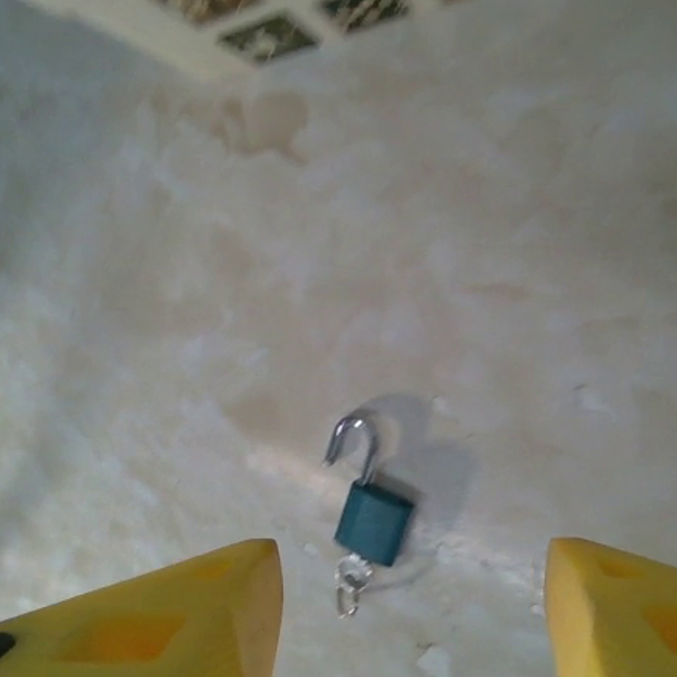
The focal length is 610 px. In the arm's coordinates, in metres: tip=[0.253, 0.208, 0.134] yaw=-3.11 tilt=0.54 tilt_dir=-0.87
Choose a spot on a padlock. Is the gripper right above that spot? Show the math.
Padlock: pixel (372, 520)
Spot straight below the gripper: (537, 428)
Gap right in the picture ≈ -0.057 m
Gap up in the picture ≈ -0.034 m
Picture right, in the arm's axes = (cos(yaw), sin(yaw)) = (cos(-3.11), sin(-3.11)) = (-1.000, -0.032)
Picture up, in the arm's axes = (-sin(yaw), cos(yaw)) = (0.032, -1.000)
Move = gap right × picture right + gap up × picture up = -0.057 × (-1.000, -0.032) + (-0.034) × (0.032, -1.000) = (0.056, 0.036) m
Target = tip + move = (0.253, 0.208) + (0.056, 0.036) = (0.309, 0.244) m
Distance to move = √(0.056² + 0.036²) = 0.067 m
Lined up (within 0.02 m)? 0.067 ≥ 0.02, so no
